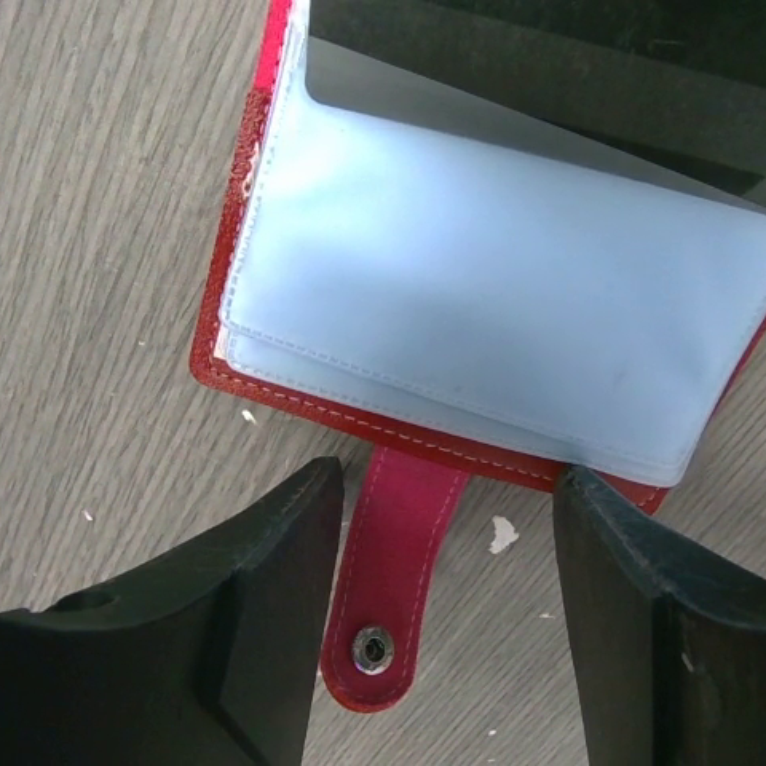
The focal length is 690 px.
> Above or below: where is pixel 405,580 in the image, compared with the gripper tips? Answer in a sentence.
In the image, pixel 405,580 is below the gripper tips.
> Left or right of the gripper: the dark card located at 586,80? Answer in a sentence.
Horizontally, the dark card located at 586,80 is offset from the gripper to the right.
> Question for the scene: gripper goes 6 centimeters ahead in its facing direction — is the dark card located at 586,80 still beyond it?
no
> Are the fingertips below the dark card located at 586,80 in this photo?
Yes.
